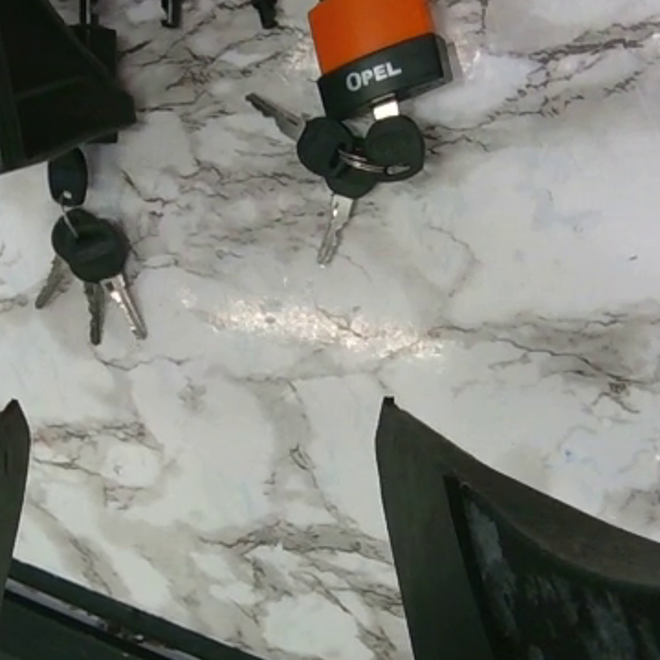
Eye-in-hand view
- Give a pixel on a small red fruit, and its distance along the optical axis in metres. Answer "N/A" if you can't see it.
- N/A
- how far is the orange padlock at 376,37 off the gripper centerline, left or right? [metres]
Answer "N/A" if you can't see it.
- Right: 0.059 metres
